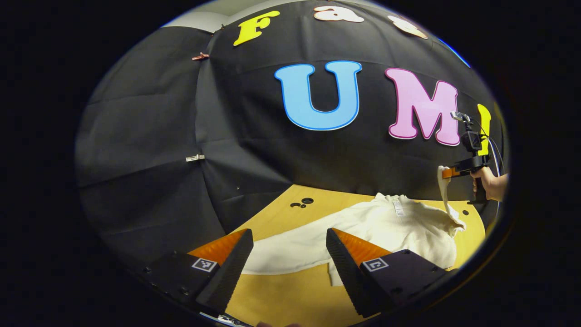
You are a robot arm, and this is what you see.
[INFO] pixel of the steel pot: steel pot not visible
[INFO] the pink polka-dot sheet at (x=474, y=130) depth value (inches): not in this picture
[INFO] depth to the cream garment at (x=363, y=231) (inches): 14.8
